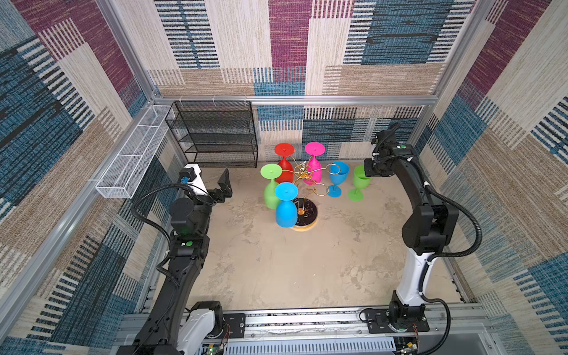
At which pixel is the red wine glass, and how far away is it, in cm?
(284, 150), 84.9 cm
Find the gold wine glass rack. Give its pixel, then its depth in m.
(306, 209), 1.030 m
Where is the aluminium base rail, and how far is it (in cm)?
(301, 331), 74.2 cm
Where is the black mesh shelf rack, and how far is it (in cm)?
(216, 134), 111.8 cm
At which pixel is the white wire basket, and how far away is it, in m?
(118, 183), 0.702 m
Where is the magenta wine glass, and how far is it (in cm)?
(314, 149), 85.1 cm
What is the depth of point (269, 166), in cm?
80.0
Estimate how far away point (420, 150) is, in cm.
110.7
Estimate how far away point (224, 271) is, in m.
0.867
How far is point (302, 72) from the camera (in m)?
0.887
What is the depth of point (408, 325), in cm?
69.2
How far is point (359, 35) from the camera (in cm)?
78.1
